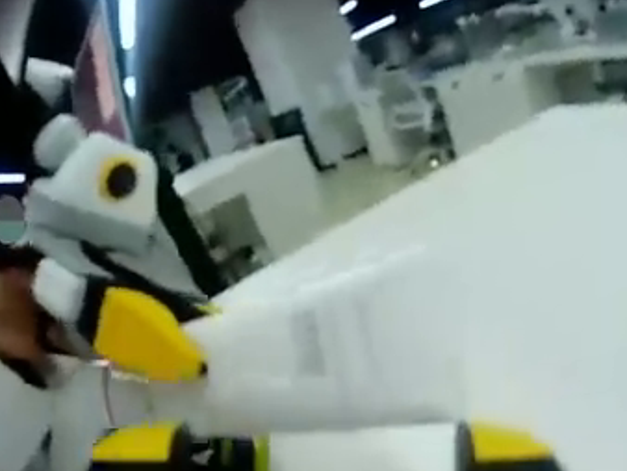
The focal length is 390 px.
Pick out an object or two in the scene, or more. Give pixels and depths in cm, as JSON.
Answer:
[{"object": "long white plastic tube", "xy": [327, 358], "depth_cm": 11.4}]

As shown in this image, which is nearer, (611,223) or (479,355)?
(479,355)

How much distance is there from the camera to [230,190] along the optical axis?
182.9 cm

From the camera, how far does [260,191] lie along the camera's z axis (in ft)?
6.123

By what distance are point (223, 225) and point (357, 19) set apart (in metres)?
4.096

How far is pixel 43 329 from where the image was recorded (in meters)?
0.186

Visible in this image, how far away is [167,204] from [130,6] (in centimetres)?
345.5

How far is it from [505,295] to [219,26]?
5405 millimetres

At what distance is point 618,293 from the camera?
0.607 ft

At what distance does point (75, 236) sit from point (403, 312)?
187 mm

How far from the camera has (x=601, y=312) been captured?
0.180m

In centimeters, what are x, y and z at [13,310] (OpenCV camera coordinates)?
(-17.3, 4.0, 17.1)

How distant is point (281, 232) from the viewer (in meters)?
1.931

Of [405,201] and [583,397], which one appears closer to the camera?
[583,397]

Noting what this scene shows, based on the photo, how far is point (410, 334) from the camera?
11.0 centimetres

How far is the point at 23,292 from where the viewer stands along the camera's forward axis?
0.551 ft

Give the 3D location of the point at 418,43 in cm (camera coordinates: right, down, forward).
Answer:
(134.0, -252.4, 450.3)
